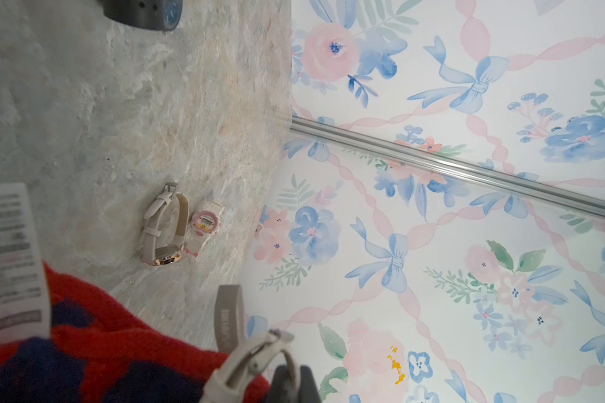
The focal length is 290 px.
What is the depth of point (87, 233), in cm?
19.1
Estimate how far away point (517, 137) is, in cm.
65.9
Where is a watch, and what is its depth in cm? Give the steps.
Location: (162, 255)
Endpoints: (160, 264), (170, 182)
Size in the image = √((170 − 160)² + (264 − 182)²) = 83 px
Real size ≈ 7.0 cm
Distance from the camera = focal length × real size / size in the image = 290 × 7.0 / 83 = 24.5 cm
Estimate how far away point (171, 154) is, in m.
0.264
